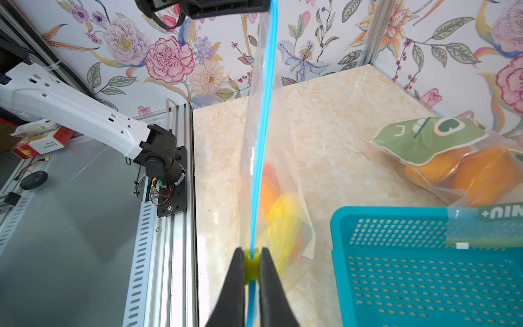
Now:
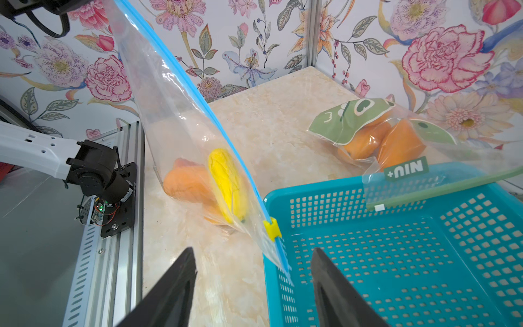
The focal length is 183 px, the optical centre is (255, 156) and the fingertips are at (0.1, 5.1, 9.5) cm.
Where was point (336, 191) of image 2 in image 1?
[413, 219]
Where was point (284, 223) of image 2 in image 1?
[345, 239]
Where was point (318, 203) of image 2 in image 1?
[388, 227]
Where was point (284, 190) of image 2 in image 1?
[354, 208]
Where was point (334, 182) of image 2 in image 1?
[412, 210]
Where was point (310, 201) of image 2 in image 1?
[380, 224]
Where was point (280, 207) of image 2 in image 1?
[347, 224]
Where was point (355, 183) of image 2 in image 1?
[438, 215]
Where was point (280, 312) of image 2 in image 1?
out of view
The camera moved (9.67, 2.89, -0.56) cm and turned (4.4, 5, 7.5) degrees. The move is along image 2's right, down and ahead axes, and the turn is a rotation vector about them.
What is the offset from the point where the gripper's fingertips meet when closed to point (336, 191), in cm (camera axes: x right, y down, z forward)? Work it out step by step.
Match in image 1: (413, 219)
Lens distortion: small
With the camera's turn undone = (413, 219) rotated by (-4.4, -5, -7.5) degrees = (398, 211)
Shift in x = 398 − 336 = 62 px
Pixels from centre = 398 − 255 = 143 px
Depth = (focal length × move right − pixels from centre × move ahead) / shift = (183 × 9.67 − 143 × (-0.56)) / 62 = (1769.61 − (-80.08)) / 62 = 1849.69 / 62 = 29.8 cm
Right of the camera ≈ 13.3 cm
Down from the camera ≈ 5.3 cm
Offset = (right, down, depth) − fingertips = (13.3, 5.3, 29.8) − (0.1, 5.1, 9.5) = (13.2, 0.2, 20.3) cm
Between the fingers? no
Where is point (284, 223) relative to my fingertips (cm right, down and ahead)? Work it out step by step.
Match in image 1: (345, 239)
Lens distortion: small
With the camera's turn undone = (345, 239) rotated by (-4.4, -5, -7.5) degrees = (339, 241)
Shift in x = 339 − 284 = 55 px
Pixels from centre = 339 − 255 = 84 px
Depth = (focal length × move right − pixels from centre × move ahead) / shift = (183 × 9.67 − 84 × (-0.56)) / 55 = (1769.61 − (-47.04)) / 55 = 1816.65 / 55 = 33.0 cm
Right of the camera ≈ 5.2 cm
Down from the camera ≈ 11.3 cm
Offset = (right, down, depth) − fingertips = (5.2, 11.3, 33.0) − (0.1, 5.1, 9.5) = (5.1, 6.2, 23.5) cm
Between the fingers? no
